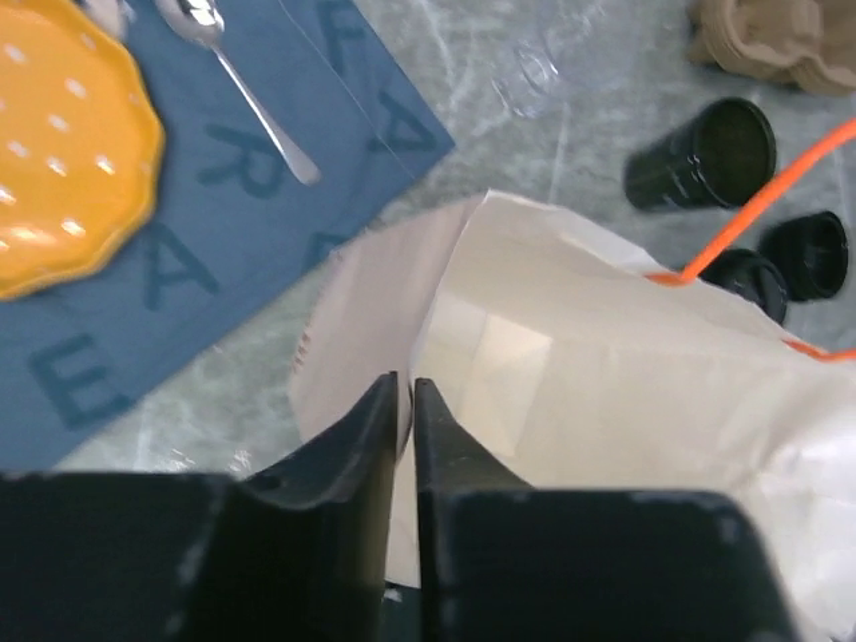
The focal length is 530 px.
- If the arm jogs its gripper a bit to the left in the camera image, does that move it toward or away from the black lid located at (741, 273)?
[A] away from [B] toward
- A
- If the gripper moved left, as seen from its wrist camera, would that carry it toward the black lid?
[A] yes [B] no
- B
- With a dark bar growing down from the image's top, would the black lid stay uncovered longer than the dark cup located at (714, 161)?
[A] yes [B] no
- A
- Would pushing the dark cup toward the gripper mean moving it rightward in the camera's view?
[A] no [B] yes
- A
